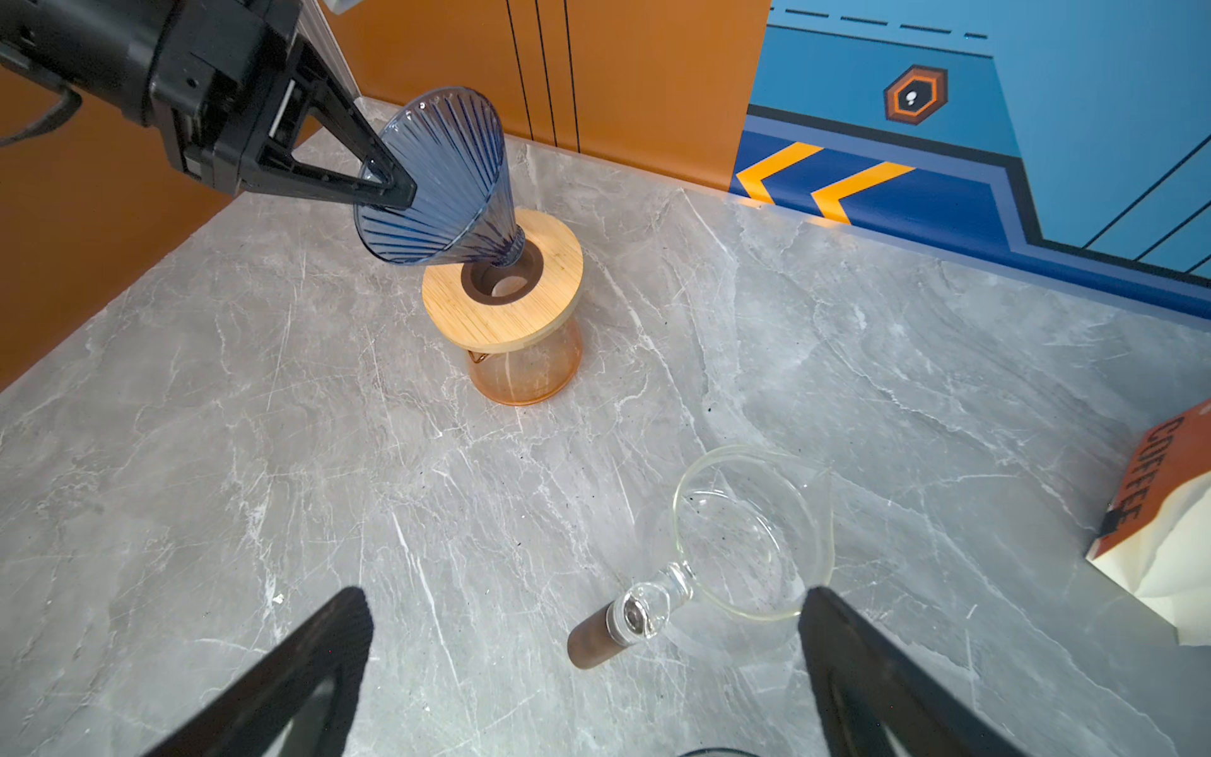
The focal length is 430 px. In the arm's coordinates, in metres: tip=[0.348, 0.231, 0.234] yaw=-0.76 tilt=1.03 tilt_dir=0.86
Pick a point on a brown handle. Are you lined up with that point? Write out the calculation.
Brown handle: at (590, 642)
Going straight down, the gripper lands at: (610, 630)
Error right in the image ≈ -0.011 m
Error up in the image ≈ -0.004 m
Image right, in the arm's axes = (cos(yaw), sin(yaw)) = (cos(-0.76), sin(-0.76)) = (0.725, -0.689)
Image up, in the arm's axes = (-sin(yaw), cos(yaw)) = (0.689, 0.725)
Move = error right × image right + error up × image up = -0.011 × (0.725, -0.689) + (-0.004) × (0.689, 0.725) = (-0.011, 0.005) m
New position = tip + move = (0.348, 0.231) + (-0.011, 0.005) = (0.337, 0.236) m
Distance to move = √((-0.011)² + 0.005²) = 0.012 m
Lined up (within 0.02 m)? 0.012 < 0.02, so yes
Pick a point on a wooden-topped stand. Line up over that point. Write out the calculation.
Wooden-topped stand: at (502, 311)
Going straight down, the gripper lands at: (610, 630)
Error right in the image ≈ -0.068 m
Error up in the image ≈ 0.179 m
Image right, in the arm's axes = (cos(yaw), sin(yaw)) = (cos(-0.76), sin(-0.76)) = (0.725, -0.689)
Image up, in the arm's axes = (-sin(yaw), cos(yaw)) = (0.689, 0.725)
Move = error right × image right + error up × image up = -0.068 × (0.725, -0.689) + 0.179 × (0.689, 0.725) = (0.074, 0.177) m
New position = tip + move = (0.348, 0.231) + (0.074, 0.177) = (0.422, 0.408) m
Distance to move = √(0.074² + 0.177²) = 0.192 m
Lined up before the move (within 0.02 m)? 0.192 ≥ 0.02, so no
